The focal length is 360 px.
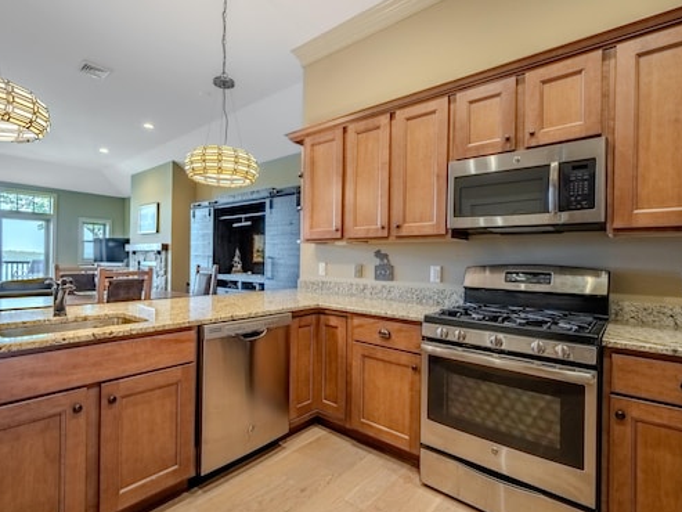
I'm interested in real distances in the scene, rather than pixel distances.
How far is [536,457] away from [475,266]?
1135 millimetres

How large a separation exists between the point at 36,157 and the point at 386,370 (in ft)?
28.3

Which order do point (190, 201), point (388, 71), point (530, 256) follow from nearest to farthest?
point (530, 256)
point (388, 71)
point (190, 201)

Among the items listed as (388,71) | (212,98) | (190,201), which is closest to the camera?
(388,71)

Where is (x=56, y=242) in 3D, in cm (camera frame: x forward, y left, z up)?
(802, 652, 29)

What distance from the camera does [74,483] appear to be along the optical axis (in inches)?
56.0

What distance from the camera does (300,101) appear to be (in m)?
4.52

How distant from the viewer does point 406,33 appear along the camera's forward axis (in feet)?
9.30

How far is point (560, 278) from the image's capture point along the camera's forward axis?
203 centimetres

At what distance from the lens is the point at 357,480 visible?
2.01 meters

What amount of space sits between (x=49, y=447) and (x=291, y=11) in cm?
322

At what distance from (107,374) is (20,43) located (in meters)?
3.78

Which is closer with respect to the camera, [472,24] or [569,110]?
[569,110]

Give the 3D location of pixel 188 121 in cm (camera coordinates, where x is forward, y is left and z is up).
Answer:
(540, 231, 204)

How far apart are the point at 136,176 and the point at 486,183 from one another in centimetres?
796

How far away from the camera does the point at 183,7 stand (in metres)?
2.87

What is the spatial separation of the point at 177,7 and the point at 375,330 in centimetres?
295

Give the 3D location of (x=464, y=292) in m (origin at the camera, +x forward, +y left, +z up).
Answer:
(2.40, -0.81, -0.25)

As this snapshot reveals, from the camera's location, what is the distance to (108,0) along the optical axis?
110 inches

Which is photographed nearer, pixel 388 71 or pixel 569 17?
pixel 569 17

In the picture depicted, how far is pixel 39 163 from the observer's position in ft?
24.2

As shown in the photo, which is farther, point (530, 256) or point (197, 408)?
point (530, 256)

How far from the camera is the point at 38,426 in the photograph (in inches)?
52.8
